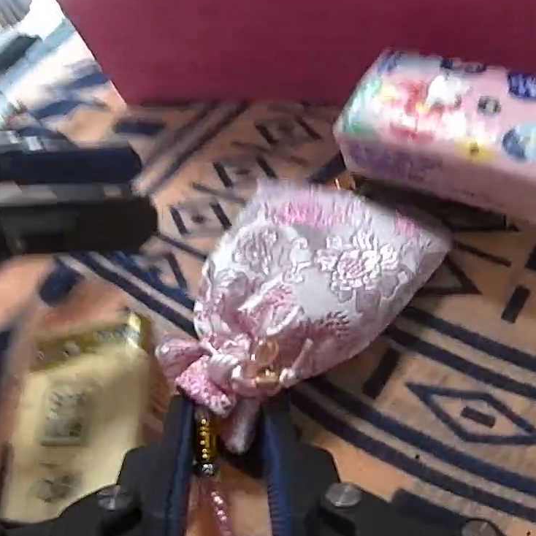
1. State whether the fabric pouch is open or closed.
Cinched closed
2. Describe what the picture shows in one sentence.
A gripper reaches a pink floral brocade pouch on a patterned cloth, with a pink printed pack, a yellowish packet and a dark pink object around it.
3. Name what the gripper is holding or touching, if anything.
The neck end of the pink pouch
4. I'm trying to figure out if the gold pack at (x=77, y=403) or the pink tissue pack at (x=453, y=133) is closer to the camera. Which?
The pink tissue pack
5. Give me the width of the pink brocade drawstring pouch at (x=310, y=286), please. Round it. Don't use digits.
Five centimetres
6. distance from the pink brocade drawstring pouch at (x=310, y=286) to the pink tissue pack at (x=453, y=133)? Round it. Don't use digits.
Seven centimetres
7. How far is the pink brocade drawstring pouch at (x=310, y=286) from where the picture was taken? Round it. Don't use digits.
Twelve centimetres
